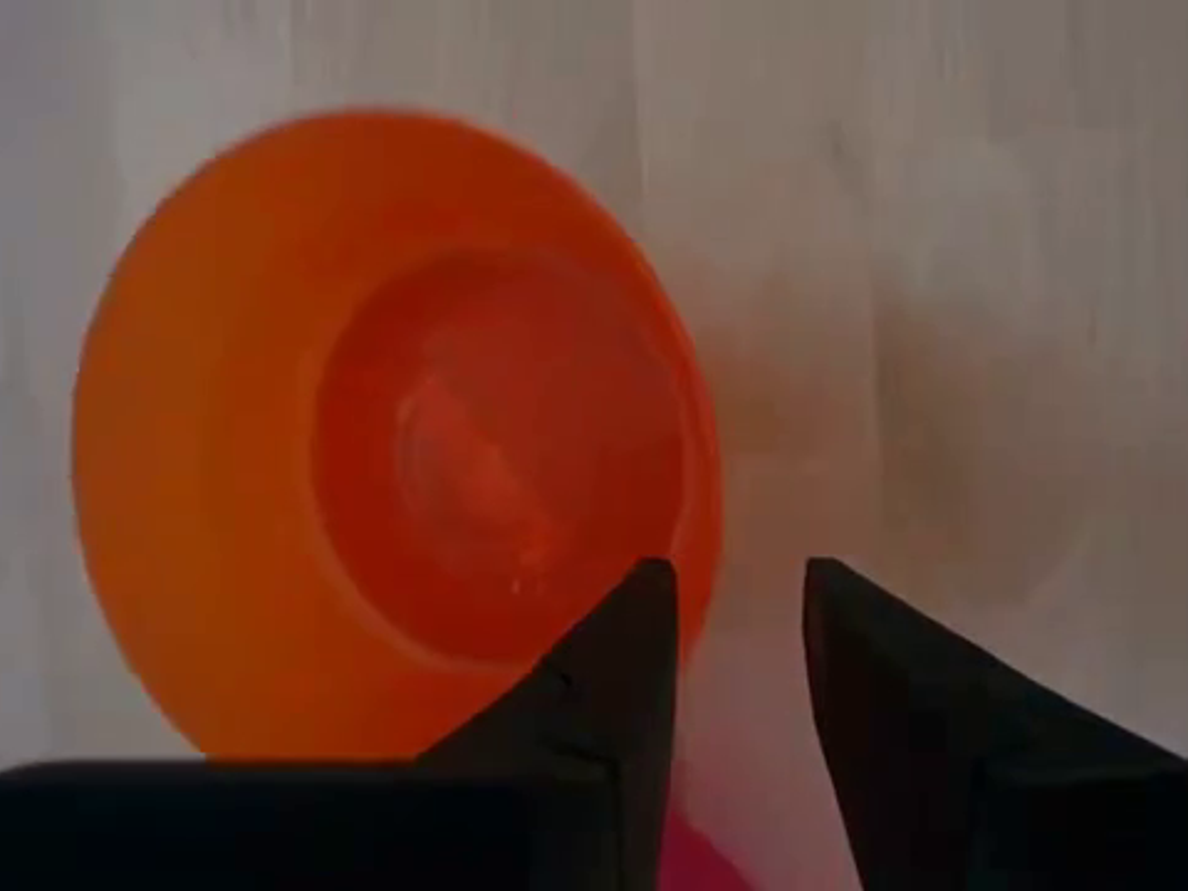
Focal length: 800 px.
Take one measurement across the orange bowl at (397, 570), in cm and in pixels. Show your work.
Physical span: about 11.4 cm
Opposite edges: (83, 538), (674, 316)
Apparent span = sqrt((674 - 83)^2 + (538 - 316)^2) = 631 px
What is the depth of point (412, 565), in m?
0.18
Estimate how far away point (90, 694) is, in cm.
21.0
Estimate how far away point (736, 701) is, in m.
0.17
